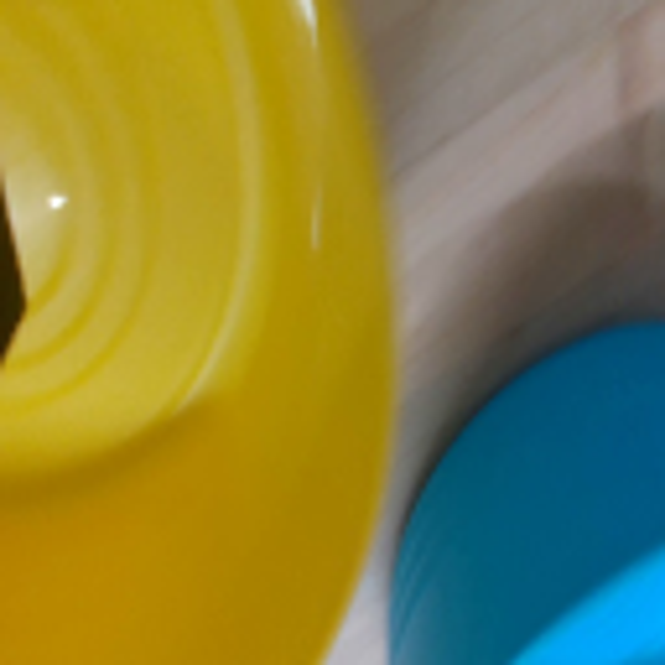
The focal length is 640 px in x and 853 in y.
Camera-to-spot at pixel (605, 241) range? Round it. about 5 in
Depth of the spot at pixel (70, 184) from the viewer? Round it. about 4 in
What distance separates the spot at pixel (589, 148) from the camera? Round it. about 4 in
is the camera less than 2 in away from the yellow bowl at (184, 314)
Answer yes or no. no
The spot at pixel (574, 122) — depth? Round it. about 4 in
